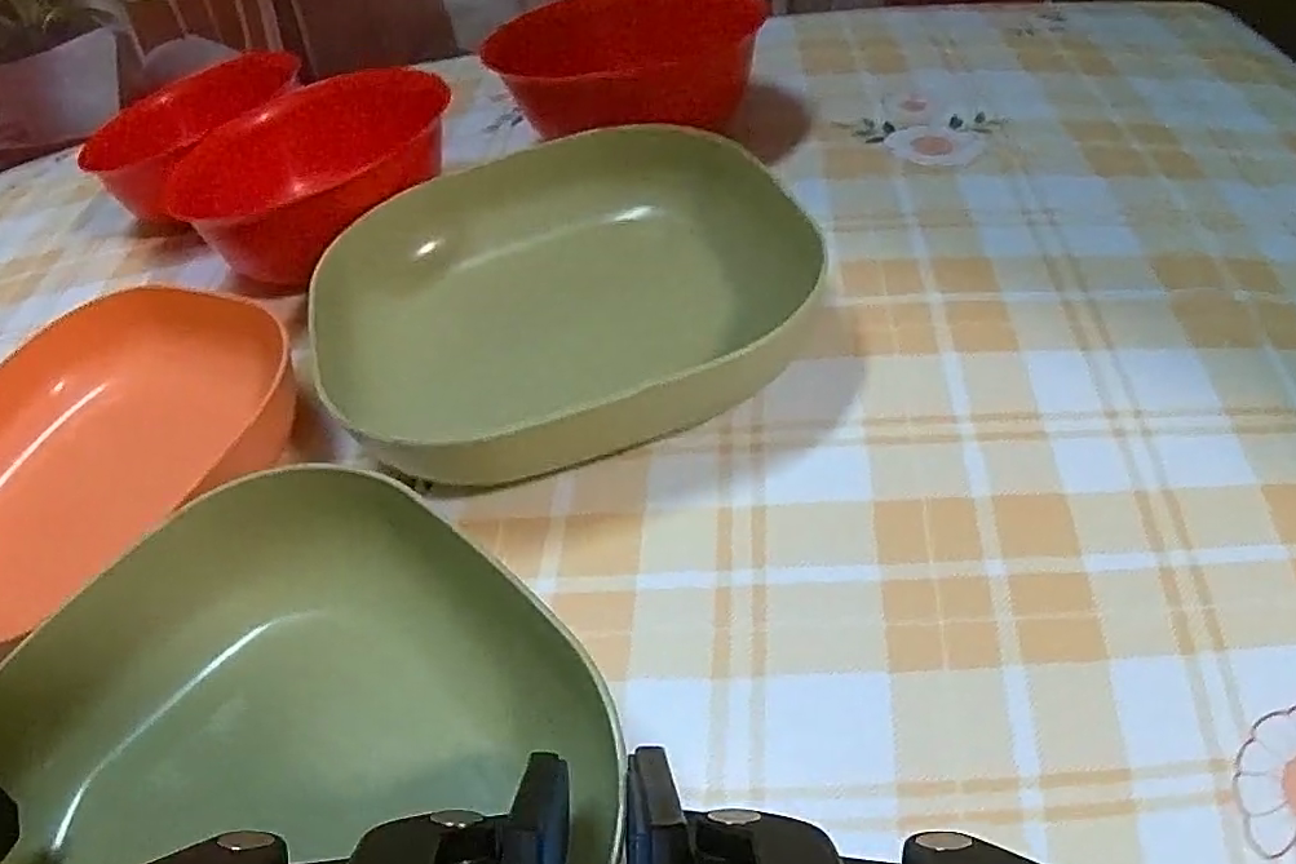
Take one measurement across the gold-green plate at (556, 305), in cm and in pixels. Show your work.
Actual size ~ 15.5 cm
Edges: (315, 382), (812, 224)
Size in pixels = sqrt((812 - 315)**2 + (382 - 224)**2) = 522 px
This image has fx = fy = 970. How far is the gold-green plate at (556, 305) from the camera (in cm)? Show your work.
Distance = focal length * actual size / size in pixels = 970 * 15.5 / 522 = 28.8 cm
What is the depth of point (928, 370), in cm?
26.6
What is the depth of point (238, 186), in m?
0.374
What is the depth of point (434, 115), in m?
0.353
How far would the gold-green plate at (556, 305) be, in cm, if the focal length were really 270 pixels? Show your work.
Distance = focal length * actual size / size in pixels = 270 * 15.5 / 522 = 8.0 cm
